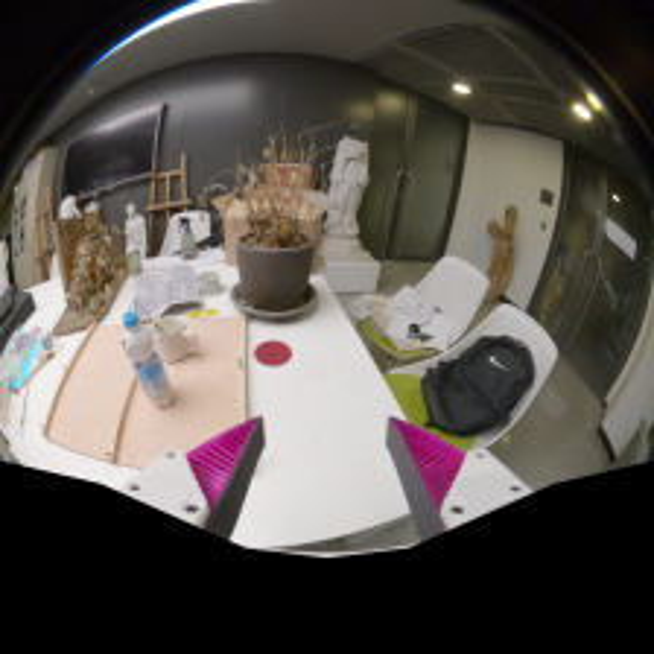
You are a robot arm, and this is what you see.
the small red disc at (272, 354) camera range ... 0.6 m
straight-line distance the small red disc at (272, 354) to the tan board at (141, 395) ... 0.3 m
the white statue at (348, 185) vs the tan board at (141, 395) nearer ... the tan board
